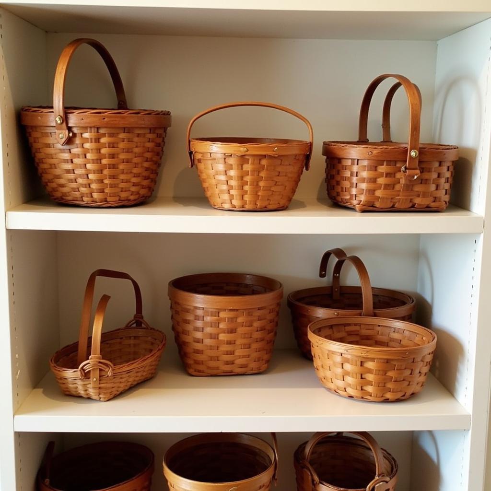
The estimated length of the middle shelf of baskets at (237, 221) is 3 feet.
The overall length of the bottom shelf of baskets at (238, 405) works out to 3 feet.
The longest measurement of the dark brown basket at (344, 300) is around 1 foot.
